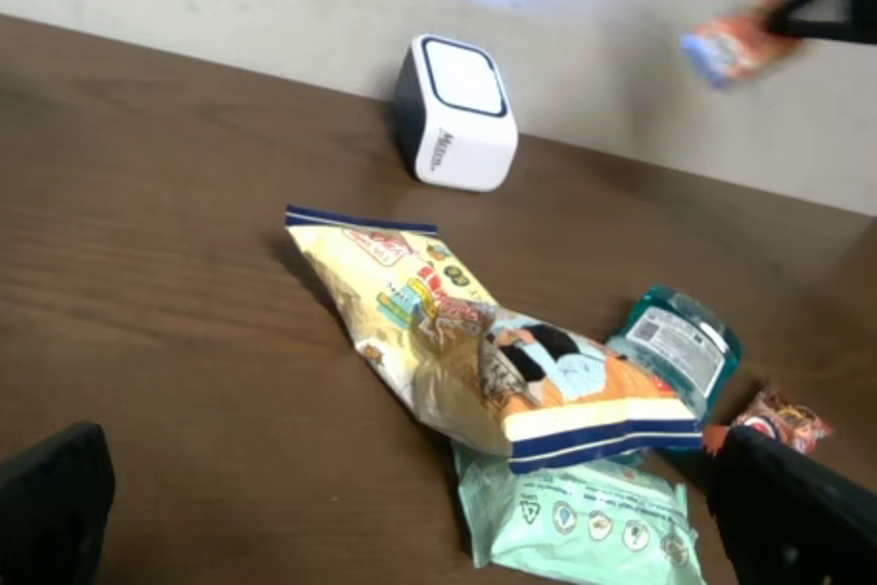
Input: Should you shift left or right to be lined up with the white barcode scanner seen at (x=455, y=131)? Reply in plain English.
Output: Looks like right.
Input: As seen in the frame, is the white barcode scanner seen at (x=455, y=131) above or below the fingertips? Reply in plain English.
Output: The white barcode scanner seen at (x=455, y=131) appears above the fingertips in the frame.
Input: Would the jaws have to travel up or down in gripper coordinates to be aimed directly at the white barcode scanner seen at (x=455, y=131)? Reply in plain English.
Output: Move down.
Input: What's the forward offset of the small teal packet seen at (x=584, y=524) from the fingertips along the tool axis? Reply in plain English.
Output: Around 112 mm forward.
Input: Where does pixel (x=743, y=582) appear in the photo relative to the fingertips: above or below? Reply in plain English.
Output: Pixel (x=743, y=582) appears below the fingertips in the photo.
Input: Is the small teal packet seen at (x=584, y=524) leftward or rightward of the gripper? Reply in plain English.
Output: Right for the small teal packet seen at (x=584, y=524).
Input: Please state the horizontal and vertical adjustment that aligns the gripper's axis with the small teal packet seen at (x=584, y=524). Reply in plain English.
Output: Move the gripper 75 mm right and 150 mm down.
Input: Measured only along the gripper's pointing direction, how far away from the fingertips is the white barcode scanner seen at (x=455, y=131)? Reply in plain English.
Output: About 407 mm along the axis.
